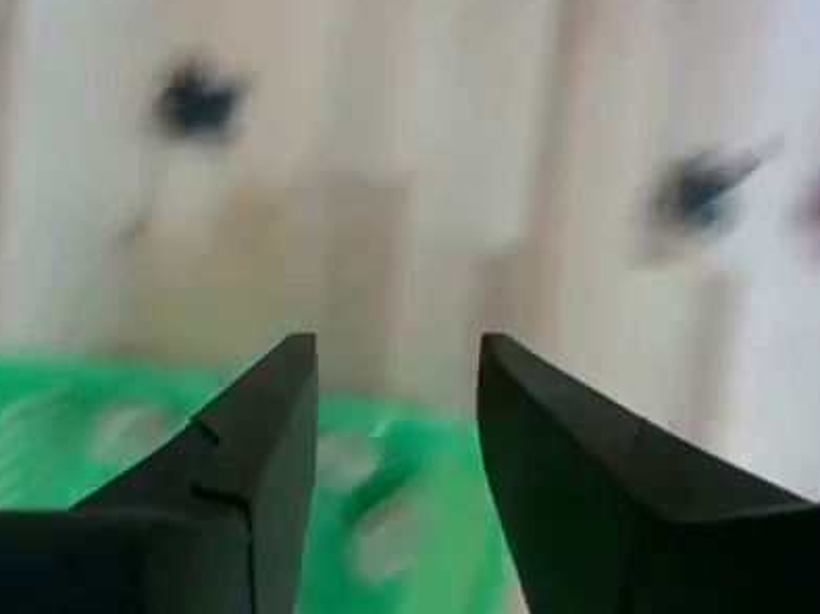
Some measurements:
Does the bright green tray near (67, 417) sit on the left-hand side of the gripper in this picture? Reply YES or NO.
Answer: YES
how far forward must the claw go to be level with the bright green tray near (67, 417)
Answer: The approach-axis offset between the TCP and the bright green tray near (67, 417) is 9.0 cm.
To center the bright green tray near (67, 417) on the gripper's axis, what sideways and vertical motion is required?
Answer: The in-plane displacement from the gripper axis to the bright green tray near (67, 417) amounts to 10.0 cm to the left and 6.9 cm down.
